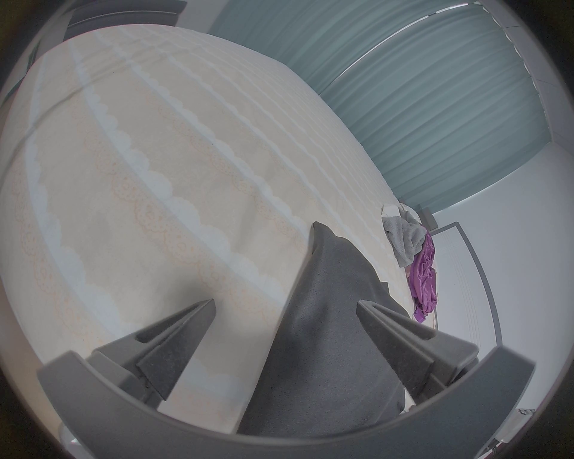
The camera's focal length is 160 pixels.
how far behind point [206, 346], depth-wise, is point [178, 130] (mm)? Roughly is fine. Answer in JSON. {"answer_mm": 39}
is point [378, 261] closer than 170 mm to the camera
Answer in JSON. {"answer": false}
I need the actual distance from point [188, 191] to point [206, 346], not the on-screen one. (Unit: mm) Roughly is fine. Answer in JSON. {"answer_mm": 106}
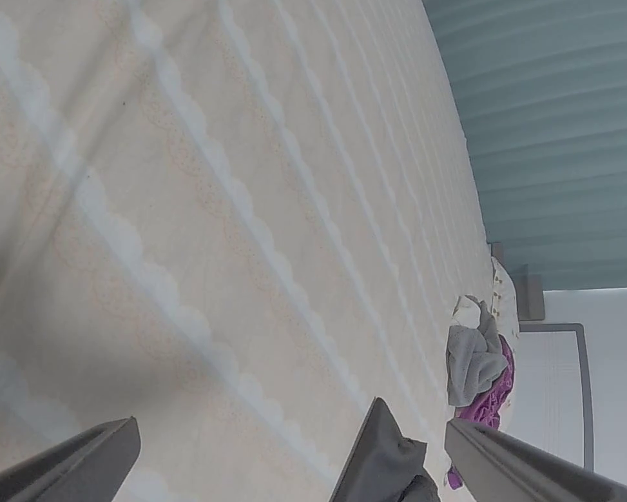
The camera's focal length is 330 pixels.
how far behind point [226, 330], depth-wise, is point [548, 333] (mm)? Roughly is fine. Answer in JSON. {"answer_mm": 1332}
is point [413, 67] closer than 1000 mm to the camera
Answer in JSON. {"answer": true}
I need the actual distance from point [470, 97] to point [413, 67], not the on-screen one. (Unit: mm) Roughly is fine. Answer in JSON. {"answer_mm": 941}
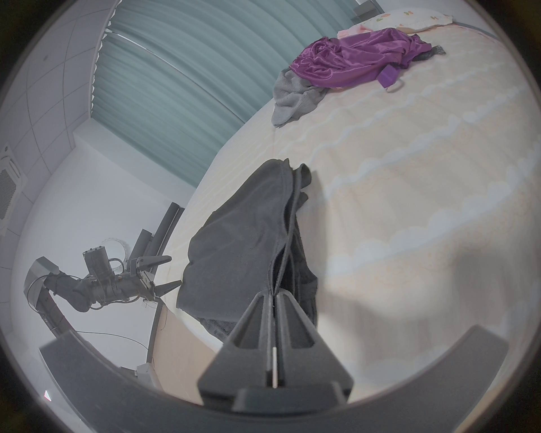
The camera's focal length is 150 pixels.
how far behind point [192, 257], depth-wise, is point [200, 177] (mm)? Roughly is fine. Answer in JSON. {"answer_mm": 2016}
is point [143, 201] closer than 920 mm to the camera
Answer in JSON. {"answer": false}
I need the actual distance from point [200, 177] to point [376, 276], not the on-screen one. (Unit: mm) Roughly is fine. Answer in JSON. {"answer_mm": 2639}
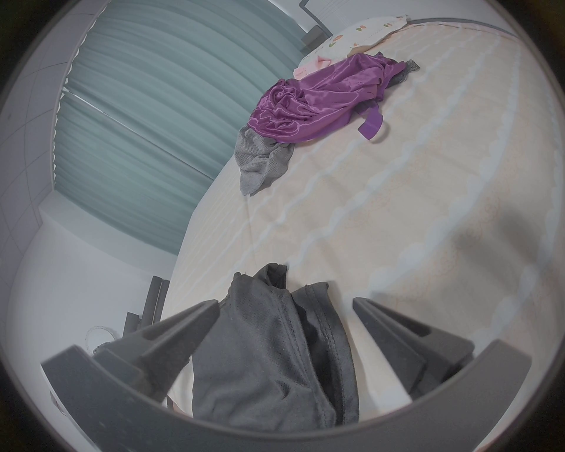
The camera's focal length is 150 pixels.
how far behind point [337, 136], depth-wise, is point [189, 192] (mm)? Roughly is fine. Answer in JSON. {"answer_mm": 1384}
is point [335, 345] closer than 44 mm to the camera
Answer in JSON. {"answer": false}
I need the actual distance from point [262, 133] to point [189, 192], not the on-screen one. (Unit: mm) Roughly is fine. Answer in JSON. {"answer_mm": 1701}
